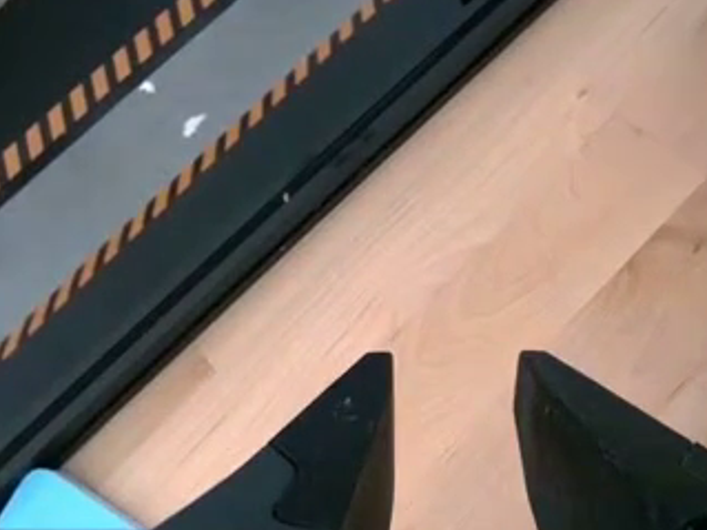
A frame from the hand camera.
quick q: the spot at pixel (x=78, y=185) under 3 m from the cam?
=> Yes.
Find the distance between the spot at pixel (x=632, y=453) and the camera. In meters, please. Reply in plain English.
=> 0.070 m, roughly.
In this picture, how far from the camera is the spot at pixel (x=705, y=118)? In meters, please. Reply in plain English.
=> That's 0.298 m.
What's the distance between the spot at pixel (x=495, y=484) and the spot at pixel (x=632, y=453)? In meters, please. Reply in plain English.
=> It comes to 0.202 m.
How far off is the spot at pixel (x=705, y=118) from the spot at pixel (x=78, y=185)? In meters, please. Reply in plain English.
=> Around 1.551 m, point to point.
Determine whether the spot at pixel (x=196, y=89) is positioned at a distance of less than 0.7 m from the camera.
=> No.
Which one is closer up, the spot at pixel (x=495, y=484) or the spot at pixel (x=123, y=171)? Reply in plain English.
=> The spot at pixel (x=495, y=484).
